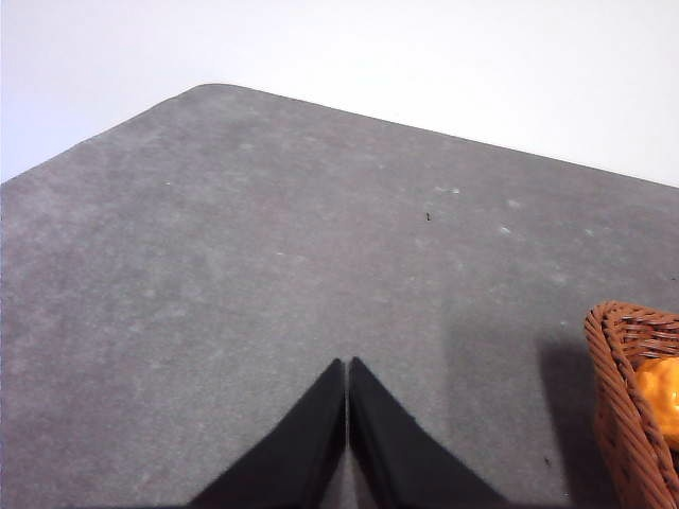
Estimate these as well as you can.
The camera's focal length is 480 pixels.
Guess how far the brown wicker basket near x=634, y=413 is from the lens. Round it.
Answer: 21cm
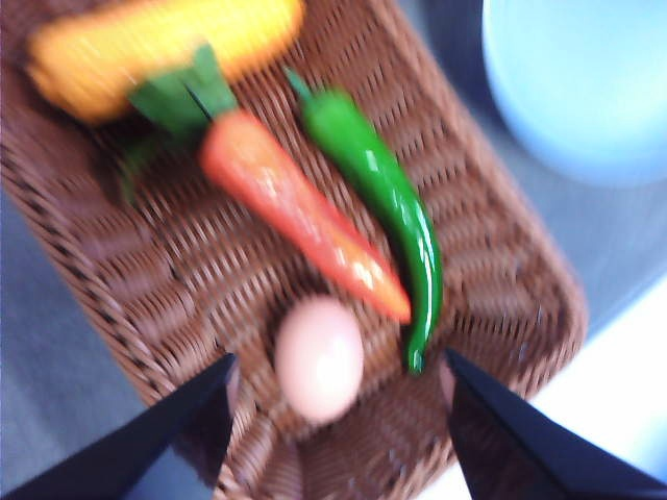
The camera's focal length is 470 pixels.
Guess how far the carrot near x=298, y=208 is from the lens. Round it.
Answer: 24cm
